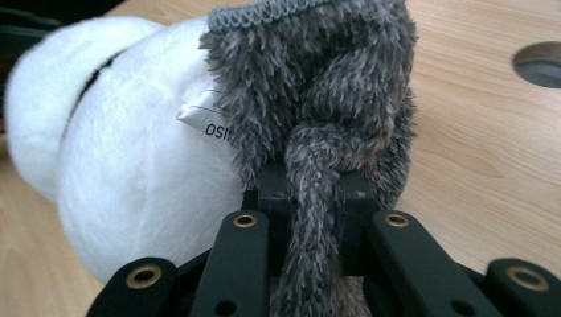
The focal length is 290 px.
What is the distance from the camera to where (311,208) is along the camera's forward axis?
0.078m

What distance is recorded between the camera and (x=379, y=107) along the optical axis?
0.087m

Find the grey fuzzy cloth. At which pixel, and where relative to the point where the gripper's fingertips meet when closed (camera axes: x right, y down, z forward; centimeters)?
[318,99], offset (0.3, -2.5, -2.3)

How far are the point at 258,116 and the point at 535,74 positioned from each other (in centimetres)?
22.8

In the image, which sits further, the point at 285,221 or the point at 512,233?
the point at 512,233

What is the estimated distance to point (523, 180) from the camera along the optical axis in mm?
167

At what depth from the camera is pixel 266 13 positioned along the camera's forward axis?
0.084 m

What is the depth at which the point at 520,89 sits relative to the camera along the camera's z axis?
0.200 metres

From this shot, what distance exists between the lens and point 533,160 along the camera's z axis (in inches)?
6.76

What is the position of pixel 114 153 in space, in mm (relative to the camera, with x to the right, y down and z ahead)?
(-67, -2, 116)

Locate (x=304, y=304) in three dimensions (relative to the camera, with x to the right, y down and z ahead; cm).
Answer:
(0.7, 3.8, 7.5)

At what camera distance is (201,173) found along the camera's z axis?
9.7cm

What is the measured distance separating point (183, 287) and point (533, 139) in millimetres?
218

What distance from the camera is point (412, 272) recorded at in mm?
55

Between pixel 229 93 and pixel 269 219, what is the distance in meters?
0.041

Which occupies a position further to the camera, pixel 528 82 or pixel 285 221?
pixel 528 82

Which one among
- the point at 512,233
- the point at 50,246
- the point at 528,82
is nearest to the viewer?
the point at 512,233
